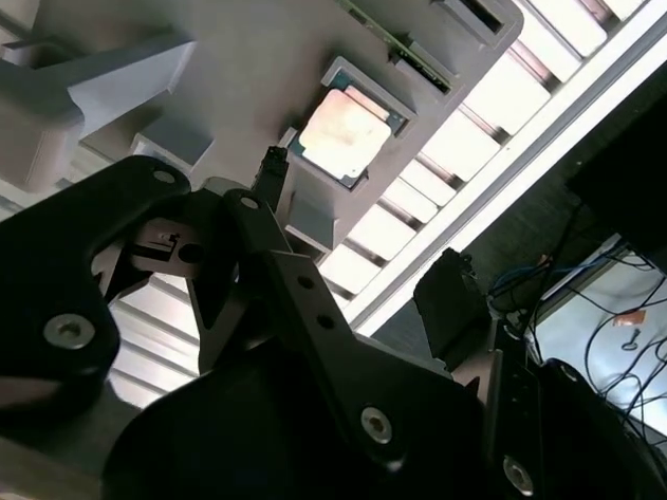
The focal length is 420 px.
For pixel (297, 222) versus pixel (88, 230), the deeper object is pixel (297, 222).
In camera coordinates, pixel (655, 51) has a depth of 0.233 m.
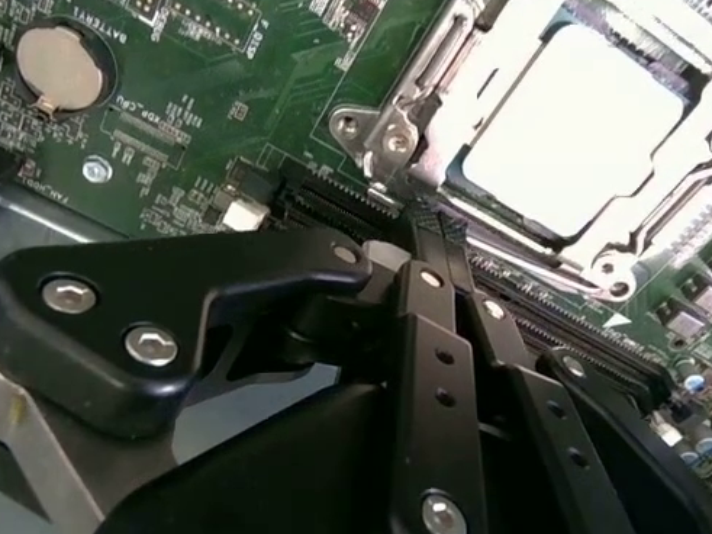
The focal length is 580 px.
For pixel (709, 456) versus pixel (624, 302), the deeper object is pixel (709, 456).
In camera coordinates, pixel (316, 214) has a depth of 0.156 m.
